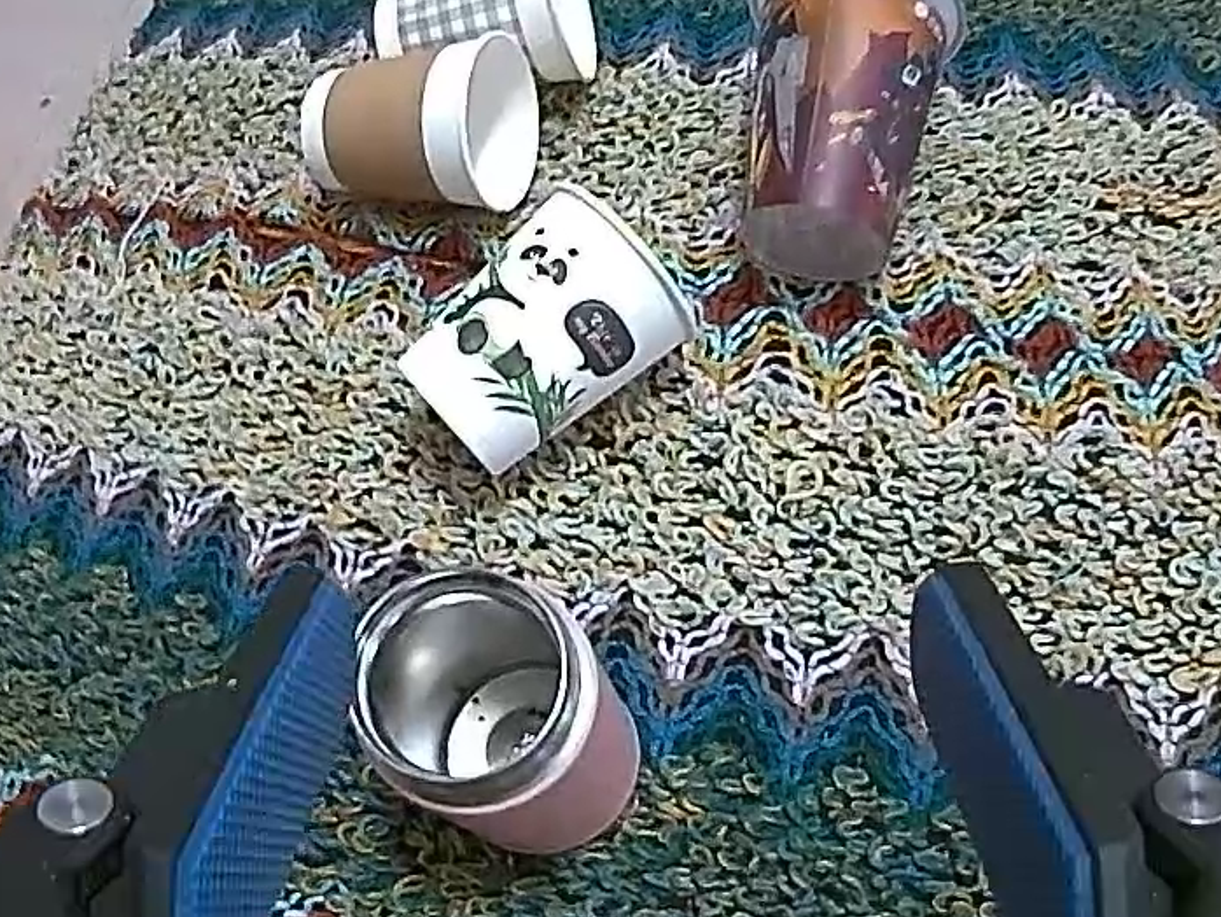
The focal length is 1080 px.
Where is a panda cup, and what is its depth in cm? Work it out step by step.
Pixel: (574, 312)
Edge pixels: (446, 422), (642, 245)
Size in the image = √((642 − 446)² + (422 − 245)²) = 264 px
True size ≈ 8.3 cm
Depth = focal length × true size ÷ size in the image = 1080 × 8.3 ÷ 264 = 34.0 cm
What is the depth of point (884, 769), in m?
0.30
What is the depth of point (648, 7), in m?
0.50
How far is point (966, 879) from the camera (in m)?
0.28
